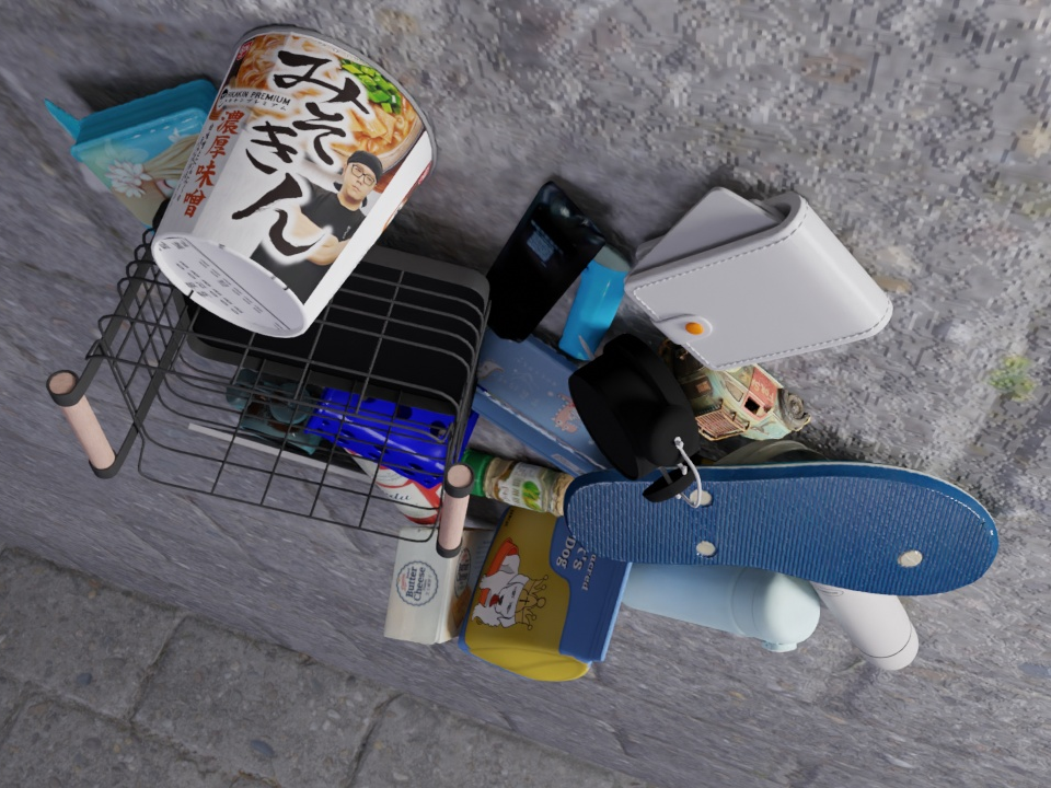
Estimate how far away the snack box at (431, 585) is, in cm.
101.6
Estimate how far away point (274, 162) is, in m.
0.473
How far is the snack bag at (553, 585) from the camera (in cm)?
91.5
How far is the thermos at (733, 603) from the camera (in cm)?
88.7
